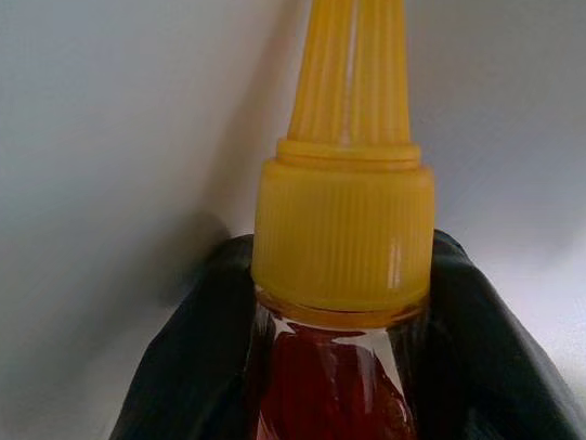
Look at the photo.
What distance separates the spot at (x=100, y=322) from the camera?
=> 7.2 cm
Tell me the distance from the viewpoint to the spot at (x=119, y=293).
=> 7.2 cm
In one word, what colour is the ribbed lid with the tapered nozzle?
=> Yellow
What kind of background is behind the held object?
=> A plain, pale grey surface
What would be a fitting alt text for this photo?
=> A close-up of a squeeze bottle held between two dark gripper fingers.
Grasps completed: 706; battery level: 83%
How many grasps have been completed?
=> 706 grasps have been completed.
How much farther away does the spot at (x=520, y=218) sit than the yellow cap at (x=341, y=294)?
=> 3.7 cm
